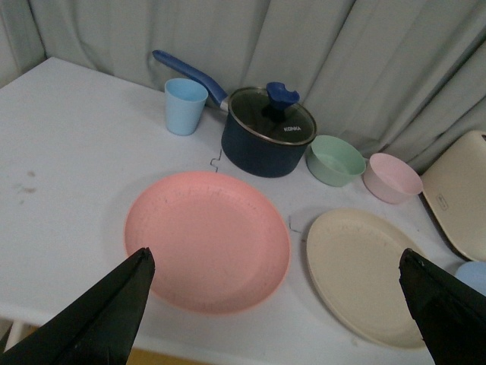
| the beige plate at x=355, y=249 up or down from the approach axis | down |
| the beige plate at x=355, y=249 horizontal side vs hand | right |
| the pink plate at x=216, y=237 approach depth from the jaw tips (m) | 0.261 |
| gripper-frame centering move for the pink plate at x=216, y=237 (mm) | left 45 / down 209 |
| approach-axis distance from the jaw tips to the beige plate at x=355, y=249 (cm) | 29.9 |
